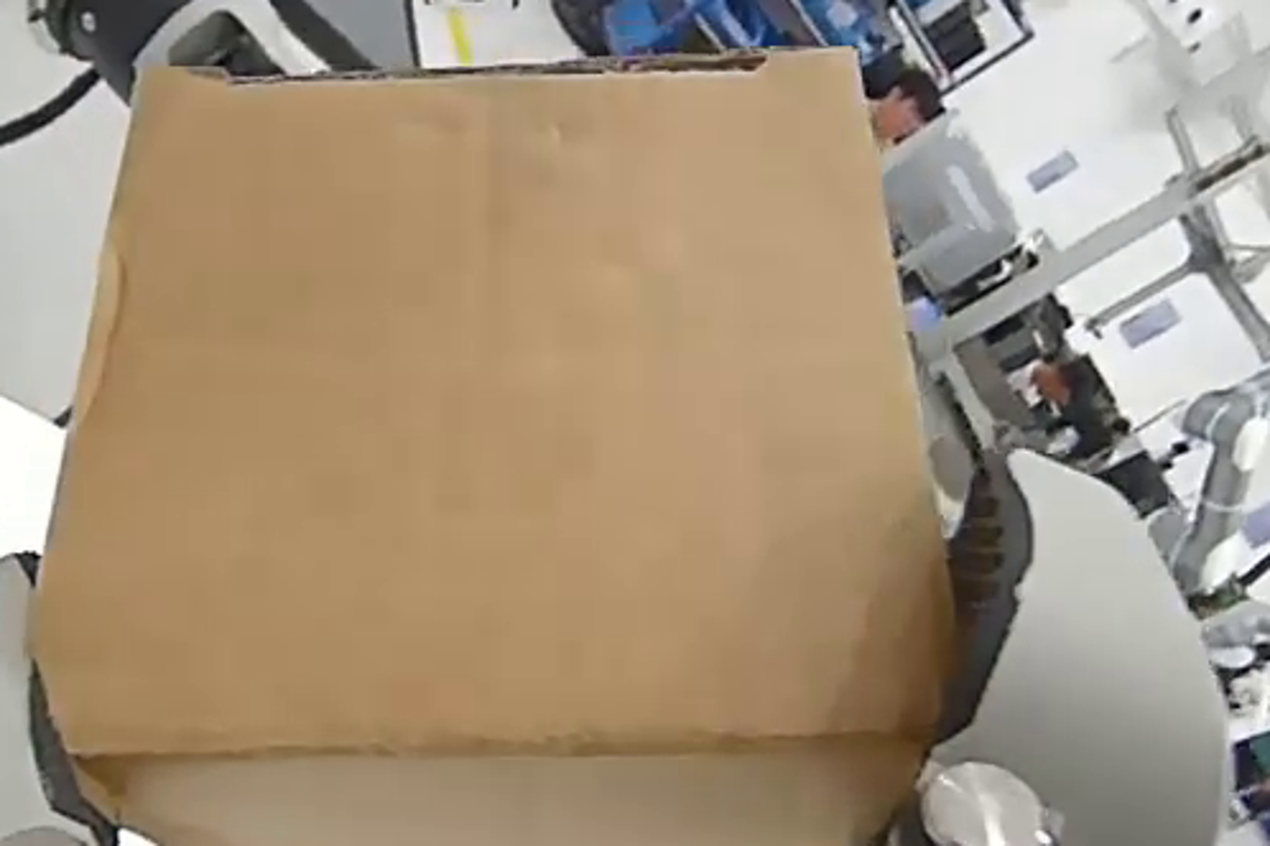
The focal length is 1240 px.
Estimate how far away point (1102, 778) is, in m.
0.088
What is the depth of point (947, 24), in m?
5.062
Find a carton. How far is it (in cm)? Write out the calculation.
Location: (498, 449)
Edges: (55, 505), (934, 477)
Apparent size = √((934 - 55)² + (505 - 477)²) = 879 px
True size ≈ 7.6 cm
Depth = focal length × true size / apparent size = 1240 × 7.6 / 879 = 10.7 cm
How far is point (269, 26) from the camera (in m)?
0.380
